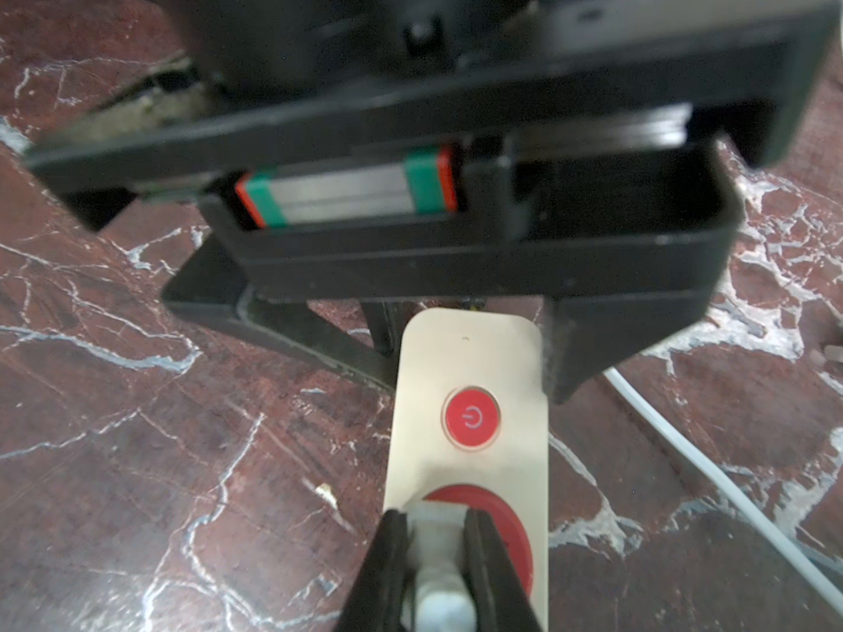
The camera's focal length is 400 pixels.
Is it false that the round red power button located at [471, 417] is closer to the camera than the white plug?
yes

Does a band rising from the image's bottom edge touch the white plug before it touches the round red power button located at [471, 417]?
yes

